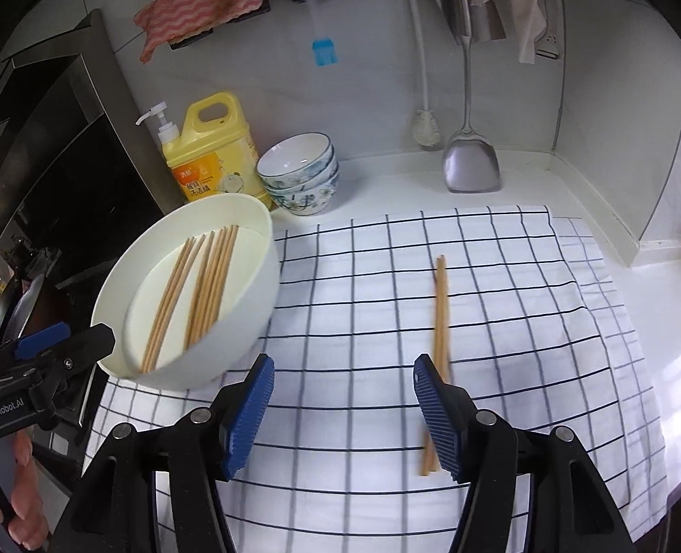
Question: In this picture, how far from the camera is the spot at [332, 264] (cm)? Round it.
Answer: 35 centimeters

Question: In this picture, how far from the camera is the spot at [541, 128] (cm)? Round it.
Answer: 38 centimeters

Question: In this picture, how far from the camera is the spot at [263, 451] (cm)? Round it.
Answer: 22 centimeters

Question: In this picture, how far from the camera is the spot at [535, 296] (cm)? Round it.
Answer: 27 centimeters

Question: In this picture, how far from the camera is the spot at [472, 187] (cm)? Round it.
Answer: 39 centimeters

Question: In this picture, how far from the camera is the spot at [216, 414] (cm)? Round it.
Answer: 7 centimeters

